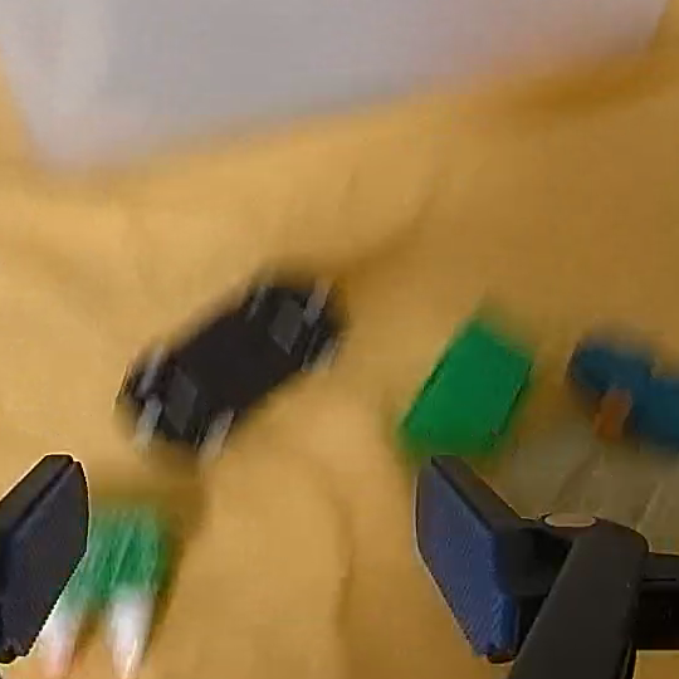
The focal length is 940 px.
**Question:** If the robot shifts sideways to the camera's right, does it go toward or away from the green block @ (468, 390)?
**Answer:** toward

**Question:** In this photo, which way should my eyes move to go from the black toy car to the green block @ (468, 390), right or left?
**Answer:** right

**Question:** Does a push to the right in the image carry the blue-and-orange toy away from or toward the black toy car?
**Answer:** away from

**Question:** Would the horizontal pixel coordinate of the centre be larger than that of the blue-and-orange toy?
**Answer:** no

